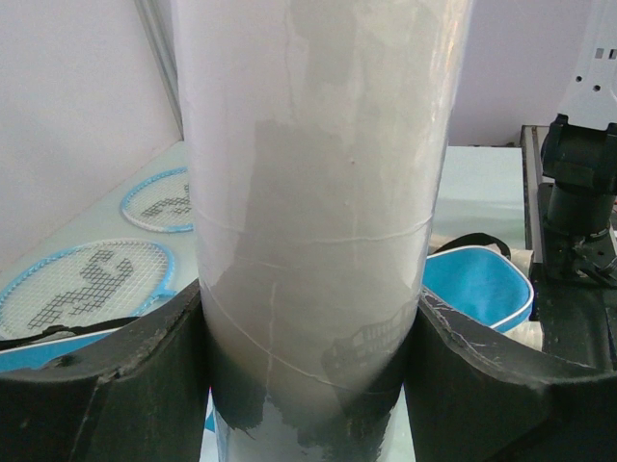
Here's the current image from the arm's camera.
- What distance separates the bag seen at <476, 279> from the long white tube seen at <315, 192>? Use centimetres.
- 36.7 centimetres.
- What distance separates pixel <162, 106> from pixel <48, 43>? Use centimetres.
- 26.4 centimetres.
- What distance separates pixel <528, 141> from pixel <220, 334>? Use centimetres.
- 73.0 centimetres.
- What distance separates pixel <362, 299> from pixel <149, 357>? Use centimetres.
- 4.4 centimetres.
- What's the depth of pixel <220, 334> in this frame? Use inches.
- 4.0 inches.
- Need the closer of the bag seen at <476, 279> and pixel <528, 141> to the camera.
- The bag seen at <476, 279>.
